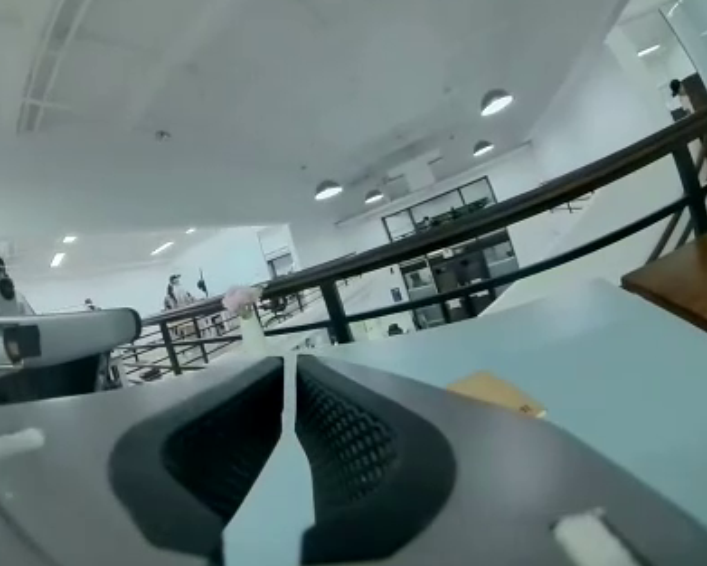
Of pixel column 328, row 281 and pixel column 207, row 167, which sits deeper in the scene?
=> Pixel column 207, row 167.
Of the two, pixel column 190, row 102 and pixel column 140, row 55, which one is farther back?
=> Pixel column 190, row 102.
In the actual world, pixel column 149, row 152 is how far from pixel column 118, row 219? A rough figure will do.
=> 3 feet.
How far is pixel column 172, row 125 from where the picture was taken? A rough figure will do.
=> 9 feet.
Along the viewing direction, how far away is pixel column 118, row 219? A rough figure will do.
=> 9 feet.
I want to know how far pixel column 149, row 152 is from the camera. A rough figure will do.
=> 9 feet.
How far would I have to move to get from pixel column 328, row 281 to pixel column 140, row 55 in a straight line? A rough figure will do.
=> 10 feet.
